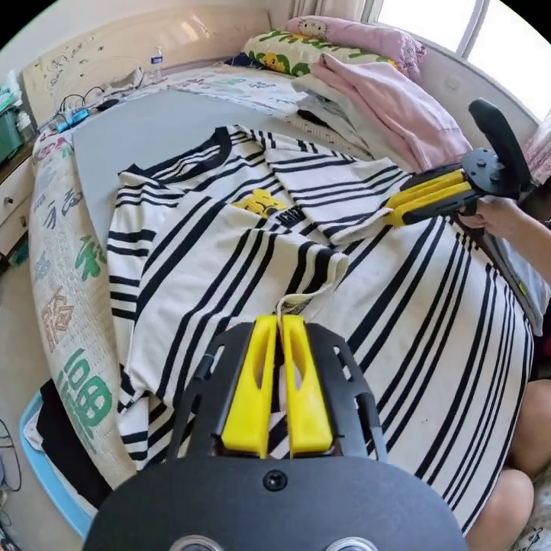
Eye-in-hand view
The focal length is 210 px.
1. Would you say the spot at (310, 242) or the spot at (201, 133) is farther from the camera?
the spot at (201, 133)
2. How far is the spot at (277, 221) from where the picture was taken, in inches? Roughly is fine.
roughly 10 inches
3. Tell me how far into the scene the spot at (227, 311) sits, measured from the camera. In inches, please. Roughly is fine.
roughly 7 inches
